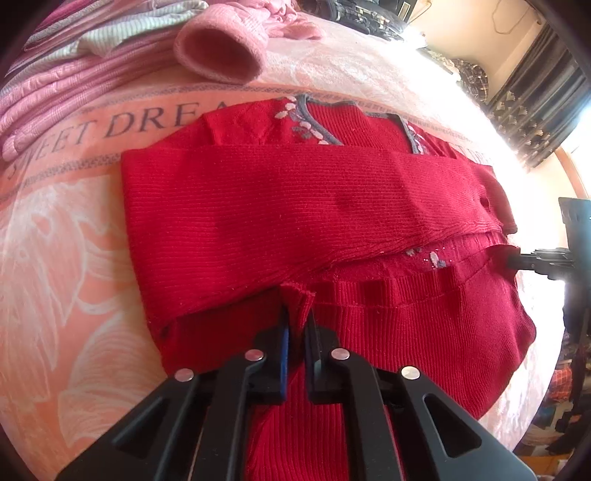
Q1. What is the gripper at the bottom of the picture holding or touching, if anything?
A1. The red knit sweater

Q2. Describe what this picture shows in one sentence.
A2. Black robot grippers are working on a red knit sweater laid on a peach-pink printed bedcover, with pink folded fabrics at the upper left.

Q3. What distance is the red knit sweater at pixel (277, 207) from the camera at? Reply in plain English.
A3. About 15.5 centimetres from the camera.

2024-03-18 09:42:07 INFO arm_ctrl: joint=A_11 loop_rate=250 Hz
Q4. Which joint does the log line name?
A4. A_11

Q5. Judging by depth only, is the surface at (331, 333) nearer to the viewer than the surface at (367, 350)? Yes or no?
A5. Yes

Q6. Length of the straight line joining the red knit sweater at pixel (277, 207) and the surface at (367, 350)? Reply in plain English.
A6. Roughly 11.4 centimetres in a straight line.

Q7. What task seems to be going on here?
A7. The robot seems to be folding a red sweater on a bed.

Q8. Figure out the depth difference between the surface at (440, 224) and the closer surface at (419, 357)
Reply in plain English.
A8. Around 4.1 centimetres, I think.

